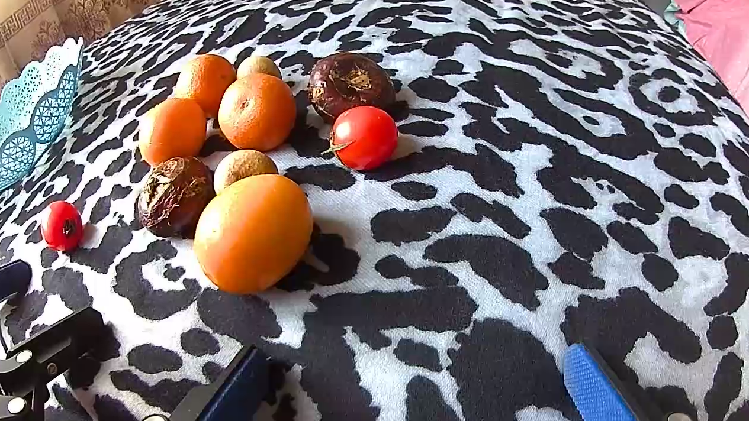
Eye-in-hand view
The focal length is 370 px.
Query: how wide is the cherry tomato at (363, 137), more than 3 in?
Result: No.
